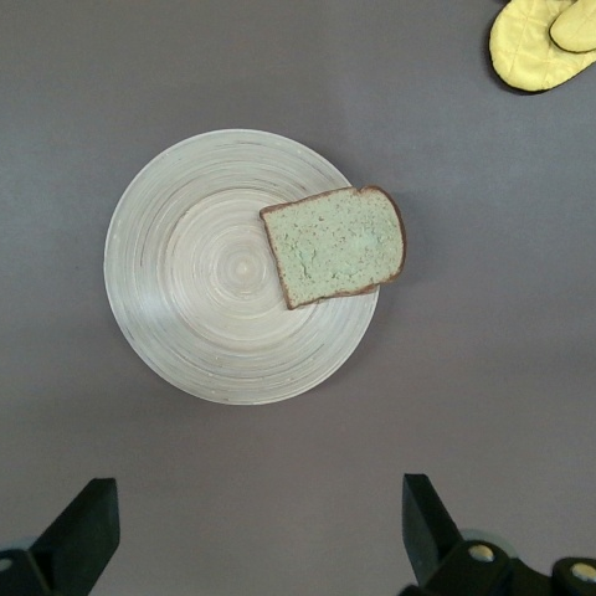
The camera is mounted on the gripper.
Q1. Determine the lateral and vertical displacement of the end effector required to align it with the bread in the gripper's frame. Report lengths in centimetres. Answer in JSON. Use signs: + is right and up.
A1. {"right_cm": 5.1, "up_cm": 9.3}

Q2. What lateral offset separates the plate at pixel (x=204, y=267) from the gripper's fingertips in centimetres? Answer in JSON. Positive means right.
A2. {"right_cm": -9.2}

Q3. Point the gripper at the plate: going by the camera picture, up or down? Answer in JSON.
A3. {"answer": "up"}

